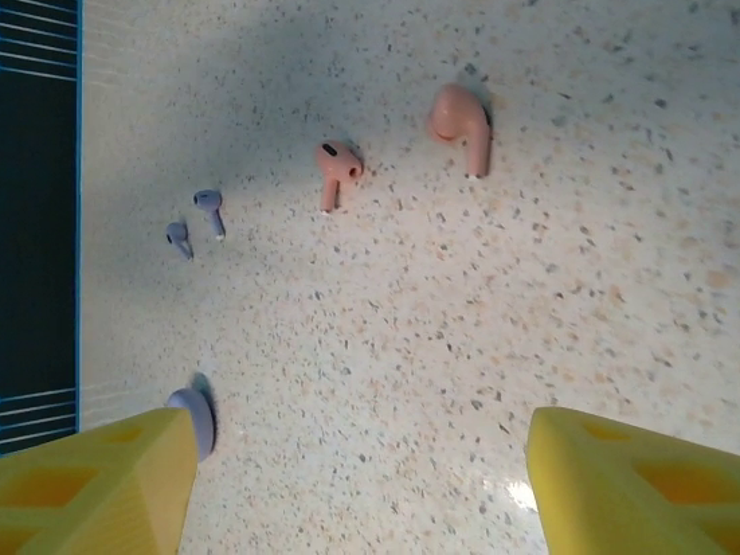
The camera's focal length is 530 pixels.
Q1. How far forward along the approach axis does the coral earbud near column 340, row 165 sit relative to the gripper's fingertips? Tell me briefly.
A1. Estimated 14.2 centimetres.

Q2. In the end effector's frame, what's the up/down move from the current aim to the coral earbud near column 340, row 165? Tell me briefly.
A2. Estimate: 0.2 centimetres up.

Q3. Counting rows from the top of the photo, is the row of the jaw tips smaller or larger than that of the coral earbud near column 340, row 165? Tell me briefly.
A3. The row number is larger for the jaw tips.

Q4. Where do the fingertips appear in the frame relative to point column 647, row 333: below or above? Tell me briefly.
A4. In the frame, the fingertips are below point column 647, row 333.

